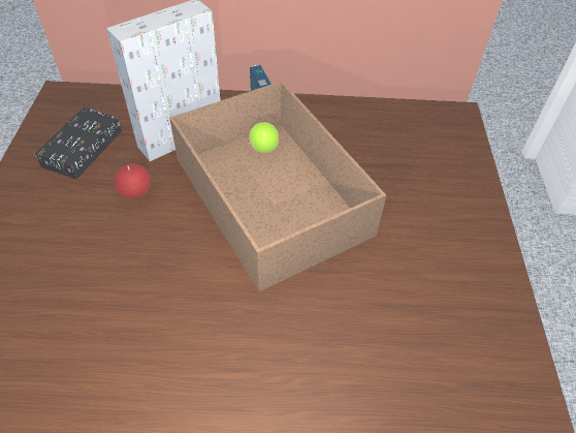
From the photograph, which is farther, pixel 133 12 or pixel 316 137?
pixel 133 12

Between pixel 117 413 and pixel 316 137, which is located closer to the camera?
pixel 117 413

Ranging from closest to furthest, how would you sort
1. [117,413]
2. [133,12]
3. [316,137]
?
[117,413], [316,137], [133,12]

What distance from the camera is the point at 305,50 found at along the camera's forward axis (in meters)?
1.33

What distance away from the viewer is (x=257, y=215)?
1056 millimetres

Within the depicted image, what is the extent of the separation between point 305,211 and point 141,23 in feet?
1.53

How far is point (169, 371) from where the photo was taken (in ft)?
2.79

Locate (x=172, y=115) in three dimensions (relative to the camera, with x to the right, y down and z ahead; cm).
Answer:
(-24.0, -21.2, 110.4)

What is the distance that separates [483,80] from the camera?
2.40m

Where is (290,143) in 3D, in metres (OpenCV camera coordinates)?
(0.006, -0.166, 1.193)

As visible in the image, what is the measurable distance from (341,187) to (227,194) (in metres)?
0.23

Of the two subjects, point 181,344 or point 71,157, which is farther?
point 71,157

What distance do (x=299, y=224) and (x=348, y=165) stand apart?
0.492ft

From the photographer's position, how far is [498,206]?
1.09m

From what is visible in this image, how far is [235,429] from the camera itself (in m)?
0.80

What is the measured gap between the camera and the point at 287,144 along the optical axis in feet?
3.91

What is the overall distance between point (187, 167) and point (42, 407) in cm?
50.8

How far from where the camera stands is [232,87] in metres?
1.43

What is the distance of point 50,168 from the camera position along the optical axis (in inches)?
44.08

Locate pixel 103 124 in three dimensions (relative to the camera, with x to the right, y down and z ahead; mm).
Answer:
(-403, -201, 1159)

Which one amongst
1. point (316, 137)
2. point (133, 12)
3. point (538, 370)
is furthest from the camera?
point (133, 12)

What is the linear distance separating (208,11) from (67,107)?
471 mm

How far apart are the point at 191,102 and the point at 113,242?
333 millimetres
